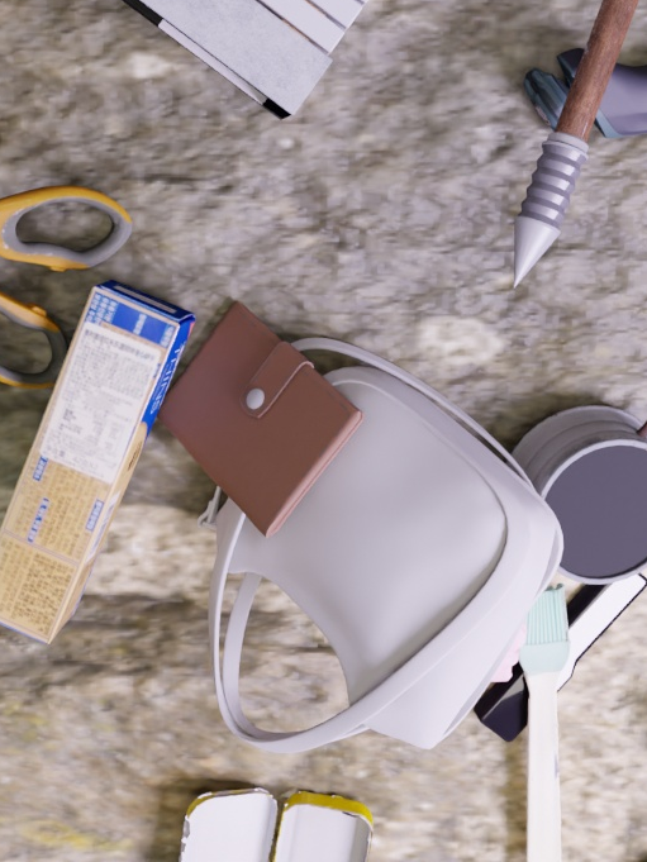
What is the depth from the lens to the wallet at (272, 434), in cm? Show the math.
Edge pixels: (188, 364), (321, 472)
True size across the view ≈ 9.7 cm
Size in pixels = √((321 - 188)² + (472 - 364)²) = 171 px
Focal length ≈ 1160 px
Distance = focal length · true size / size in pixels = 1160 · 9.7 / 171 = 65.8 cm
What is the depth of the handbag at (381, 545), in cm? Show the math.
Edge pixels: (319, 338), (319, 748)
True size across the view ≈ 23.6 cm
Size in pixels = 748 - 338 = 410 px
Distance = focal length · true size / size in pixels = 1160 · 23.6 / 410 = 66.8 cm
